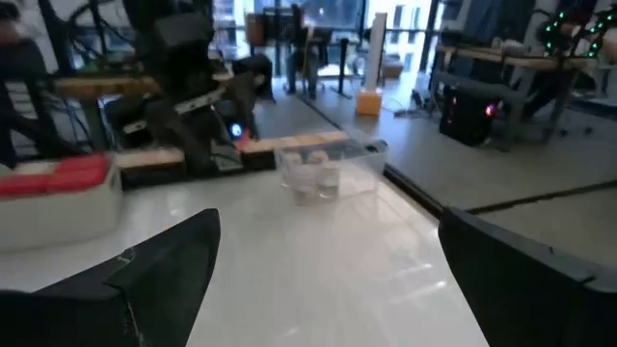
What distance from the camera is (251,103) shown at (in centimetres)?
34.6

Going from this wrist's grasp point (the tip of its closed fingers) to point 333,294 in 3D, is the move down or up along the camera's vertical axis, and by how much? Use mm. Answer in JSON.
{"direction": "down", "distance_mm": 128}

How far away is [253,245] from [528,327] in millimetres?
399

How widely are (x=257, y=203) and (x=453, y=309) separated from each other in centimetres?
32.5

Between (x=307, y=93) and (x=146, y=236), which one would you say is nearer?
(x=146, y=236)

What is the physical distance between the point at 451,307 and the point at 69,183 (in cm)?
51.1

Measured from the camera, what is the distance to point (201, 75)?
346 mm

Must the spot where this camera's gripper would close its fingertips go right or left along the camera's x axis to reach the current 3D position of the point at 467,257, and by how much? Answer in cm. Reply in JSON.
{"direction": "right", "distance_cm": 3.7}

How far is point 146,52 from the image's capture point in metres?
0.318

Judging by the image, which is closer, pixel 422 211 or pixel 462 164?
pixel 422 211

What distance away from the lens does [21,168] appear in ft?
1.444

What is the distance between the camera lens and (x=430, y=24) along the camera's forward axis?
3806 millimetres

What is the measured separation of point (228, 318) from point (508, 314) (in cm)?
31.9

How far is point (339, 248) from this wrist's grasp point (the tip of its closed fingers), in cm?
35.2

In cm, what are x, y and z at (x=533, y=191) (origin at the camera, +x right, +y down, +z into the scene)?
(149.4, 13.1, 203.5)

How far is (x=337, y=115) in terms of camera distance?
3297 mm

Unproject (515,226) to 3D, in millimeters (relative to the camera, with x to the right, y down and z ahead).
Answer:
(1146, 299, 1700)

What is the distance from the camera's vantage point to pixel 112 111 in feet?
1.039

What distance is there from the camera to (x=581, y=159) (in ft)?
8.363

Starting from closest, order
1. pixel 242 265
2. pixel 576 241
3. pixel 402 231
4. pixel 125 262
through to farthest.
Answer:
pixel 125 262 < pixel 242 265 < pixel 402 231 < pixel 576 241

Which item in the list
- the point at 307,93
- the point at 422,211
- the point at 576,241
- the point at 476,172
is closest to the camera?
the point at 422,211

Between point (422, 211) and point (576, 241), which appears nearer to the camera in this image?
point (422, 211)

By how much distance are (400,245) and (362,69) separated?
3.638 m

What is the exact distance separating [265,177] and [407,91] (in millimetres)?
3784

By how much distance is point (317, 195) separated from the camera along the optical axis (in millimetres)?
566

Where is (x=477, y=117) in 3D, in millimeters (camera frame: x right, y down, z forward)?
(1452, -458, 2632)

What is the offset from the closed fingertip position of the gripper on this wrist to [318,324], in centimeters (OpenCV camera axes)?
(0.3, 14.6, 22.8)
